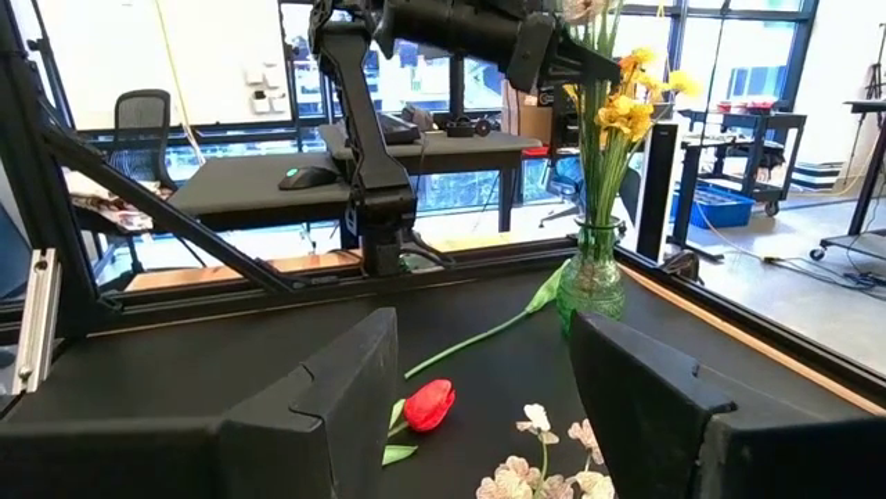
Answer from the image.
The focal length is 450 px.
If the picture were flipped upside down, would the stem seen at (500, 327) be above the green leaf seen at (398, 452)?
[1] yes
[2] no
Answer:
[2] no
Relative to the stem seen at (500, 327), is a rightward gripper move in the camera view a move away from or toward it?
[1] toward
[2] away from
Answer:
[1] toward
